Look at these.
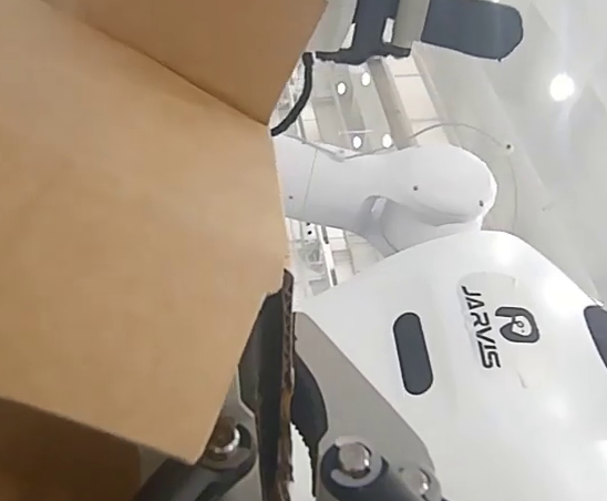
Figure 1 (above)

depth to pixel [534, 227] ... 5151 mm.
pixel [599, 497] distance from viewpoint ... 351 mm.
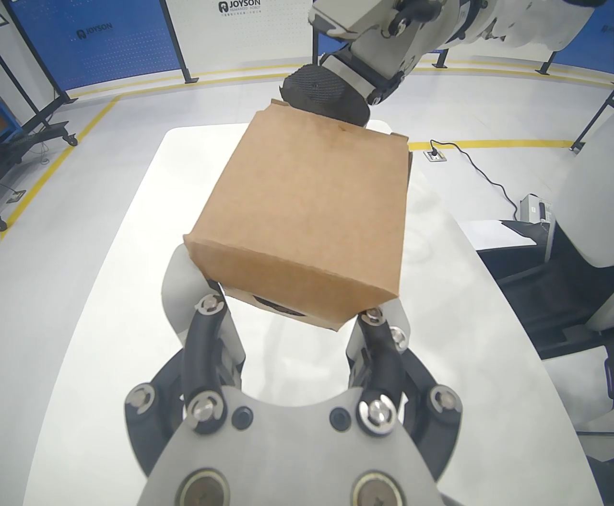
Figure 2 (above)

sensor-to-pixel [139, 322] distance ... 296 mm.
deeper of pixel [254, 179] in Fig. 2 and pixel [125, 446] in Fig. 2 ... Pixel [125, 446] in Fig. 2.
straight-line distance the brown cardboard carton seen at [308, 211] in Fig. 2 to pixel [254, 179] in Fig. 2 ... 27 mm.
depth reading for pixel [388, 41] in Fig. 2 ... 141 mm.
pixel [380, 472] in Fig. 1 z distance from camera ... 82 mm.
